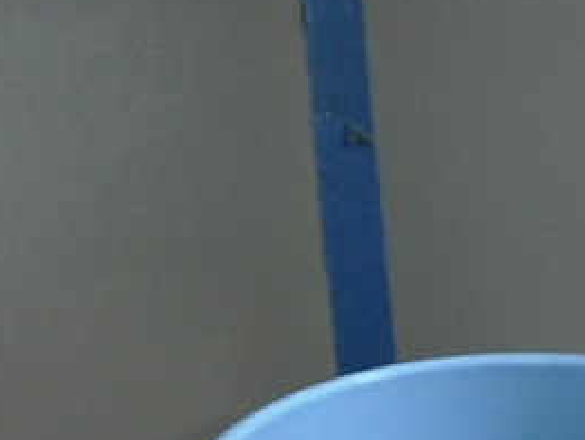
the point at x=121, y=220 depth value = 170 mm
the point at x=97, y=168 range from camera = 170 mm
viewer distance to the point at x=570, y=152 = 171 mm
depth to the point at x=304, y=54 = 171 mm
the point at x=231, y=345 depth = 169 mm
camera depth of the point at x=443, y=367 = 161 mm
